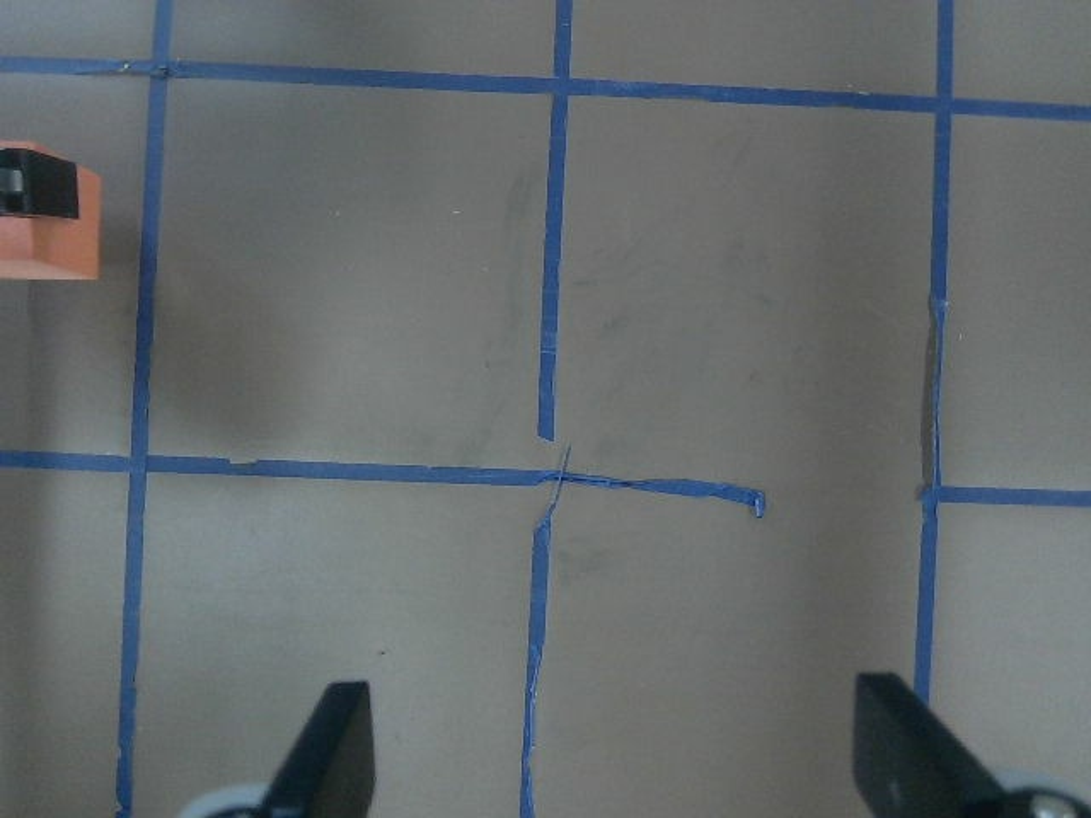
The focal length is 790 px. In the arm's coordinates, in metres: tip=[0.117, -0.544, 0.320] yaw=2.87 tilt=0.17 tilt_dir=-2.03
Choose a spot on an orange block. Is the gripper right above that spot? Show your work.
Orange block: at (40, 246)
Going straight down, the gripper lands at: (558, 541)
Offset right in the picture ≈ -0.266 m
Offset up in the picture ≈ 0.166 m
Picture right, in the arm's axes = (cos(yaw), sin(yaw)) = (cos(2.87), sin(2.87)) = (-0.963, 0.268)
Picture up, in the arm's axes = (-sin(yaw), cos(yaw)) = (-0.268, -0.963)
Move = offset right × picture right + offset up × picture up = -0.266 × (-0.963, 0.268) + 0.166 × (-0.268, -0.963) = (0.212, -0.231) m
Target = tip + move = (0.117, -0.544) + (0.212, -0.231) = (0.329, -0.775) m
Distance to move = √(0.212² + (-0.231)²) = 0.314 m
Lined up (within 0.02 m)? 0.314 ≥ 0.02, so no
